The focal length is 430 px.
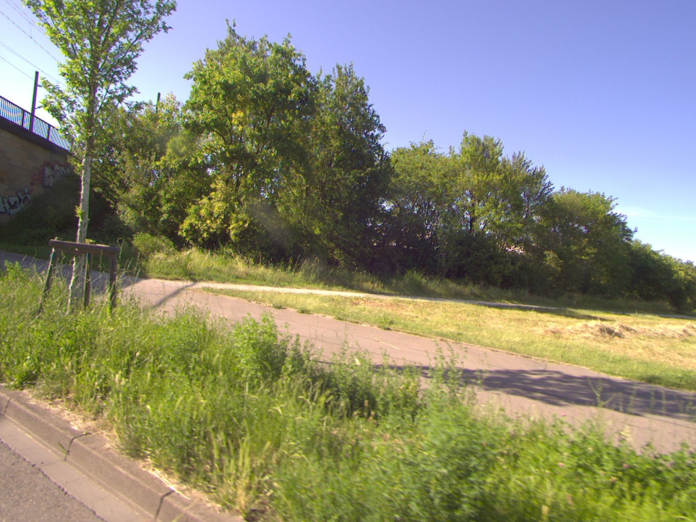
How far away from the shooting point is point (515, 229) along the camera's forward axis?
30.0m

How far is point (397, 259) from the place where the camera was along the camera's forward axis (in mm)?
25735

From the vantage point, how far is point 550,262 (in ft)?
95.8

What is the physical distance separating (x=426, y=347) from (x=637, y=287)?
49.2 m

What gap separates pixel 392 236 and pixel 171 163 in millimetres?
12739

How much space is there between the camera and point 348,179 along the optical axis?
77.5 feet

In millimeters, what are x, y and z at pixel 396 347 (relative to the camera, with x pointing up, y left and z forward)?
(-1420, -822, 7229)

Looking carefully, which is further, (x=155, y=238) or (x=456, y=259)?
(x=456, y=259)

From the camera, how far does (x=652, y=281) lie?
4614 centimetres

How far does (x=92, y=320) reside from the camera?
4973 mm

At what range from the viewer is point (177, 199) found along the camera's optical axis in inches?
774

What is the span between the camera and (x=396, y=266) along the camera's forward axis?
2574 centimetres

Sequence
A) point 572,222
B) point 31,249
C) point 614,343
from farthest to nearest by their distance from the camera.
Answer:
point 572,222, point 31,249, point 614,343

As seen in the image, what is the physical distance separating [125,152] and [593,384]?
23187 mm

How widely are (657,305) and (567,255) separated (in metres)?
18.3

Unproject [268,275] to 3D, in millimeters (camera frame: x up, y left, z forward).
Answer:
(-530, 3074, 16818)

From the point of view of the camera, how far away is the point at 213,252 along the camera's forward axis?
19.0 m

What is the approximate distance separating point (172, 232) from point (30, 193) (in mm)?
10632

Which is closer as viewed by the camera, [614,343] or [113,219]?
[614,343]

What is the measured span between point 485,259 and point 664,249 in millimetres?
41438

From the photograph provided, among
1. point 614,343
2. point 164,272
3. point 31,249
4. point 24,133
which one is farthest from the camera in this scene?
point 24,133

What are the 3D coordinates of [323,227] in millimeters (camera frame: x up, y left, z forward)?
(1620, 1206, 21925)

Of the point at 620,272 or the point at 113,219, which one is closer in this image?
the point at 113,219
